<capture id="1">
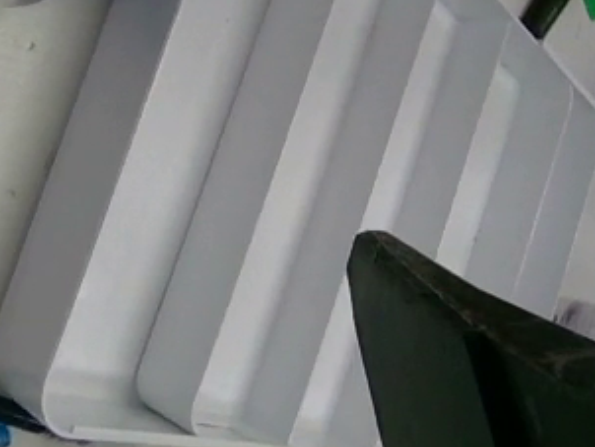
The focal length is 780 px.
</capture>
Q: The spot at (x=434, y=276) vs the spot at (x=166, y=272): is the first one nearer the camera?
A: yes
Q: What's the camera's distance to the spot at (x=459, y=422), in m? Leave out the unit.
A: 0.100
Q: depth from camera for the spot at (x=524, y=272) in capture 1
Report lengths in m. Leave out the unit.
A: 0.598
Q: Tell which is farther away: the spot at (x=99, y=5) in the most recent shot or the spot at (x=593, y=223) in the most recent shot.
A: spot at (x=593, y=223) in the most recent shot
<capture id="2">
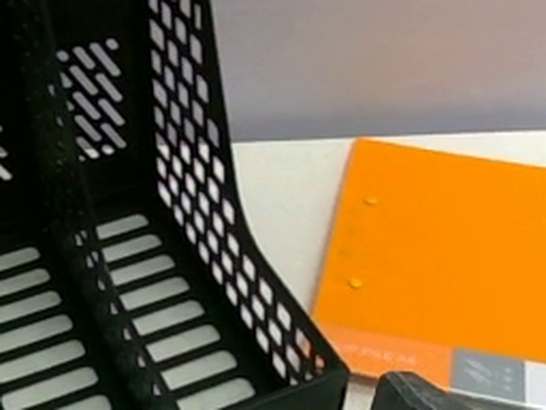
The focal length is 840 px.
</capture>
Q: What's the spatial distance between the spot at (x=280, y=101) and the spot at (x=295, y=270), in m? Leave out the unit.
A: 0.160
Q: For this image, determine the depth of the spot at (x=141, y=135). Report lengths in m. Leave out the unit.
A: 0.574
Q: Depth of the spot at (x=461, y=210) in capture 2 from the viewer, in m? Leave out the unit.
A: 0.623
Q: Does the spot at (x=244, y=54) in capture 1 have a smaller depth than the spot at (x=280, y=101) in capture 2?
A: yes
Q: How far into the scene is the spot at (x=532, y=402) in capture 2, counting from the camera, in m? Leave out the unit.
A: 0.482
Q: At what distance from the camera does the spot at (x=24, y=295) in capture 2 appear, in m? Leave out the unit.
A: 0.533
